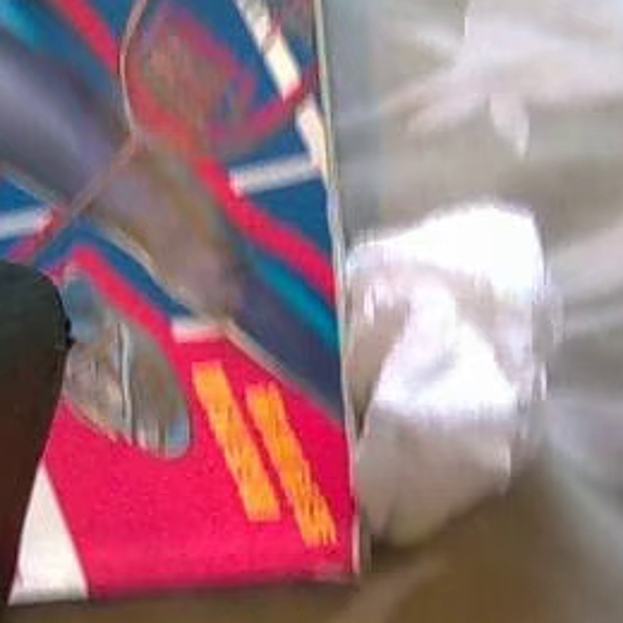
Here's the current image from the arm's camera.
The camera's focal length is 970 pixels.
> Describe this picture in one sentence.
A blurry close-up shows a red and blue printed package with shiny patches beside a crumpled white object on a pale, glossy surface, with a dark rounded shape at the left edge.
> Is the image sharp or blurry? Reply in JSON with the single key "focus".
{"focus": "blurry"}
> Could you tell me how long the crumpled white paper wad at (437, 363) is in the real world? Give it in m.
0.052 meters
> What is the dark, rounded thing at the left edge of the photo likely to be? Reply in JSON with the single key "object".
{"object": "probably a gripper finger"}
> From this vantage point, how far off is the crumpled white paper wad at (437, 363)? Give it in m.
0.157 meters
